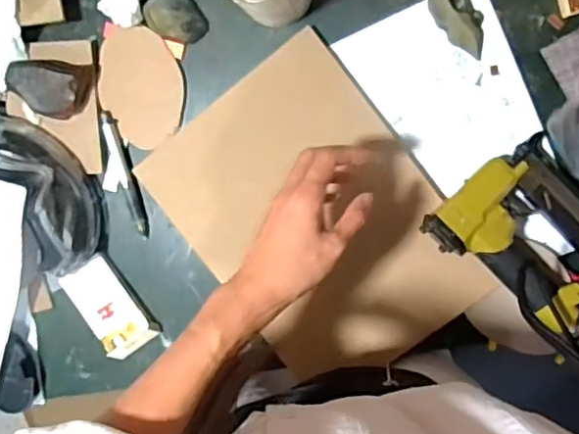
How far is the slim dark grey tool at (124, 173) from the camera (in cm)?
62.6
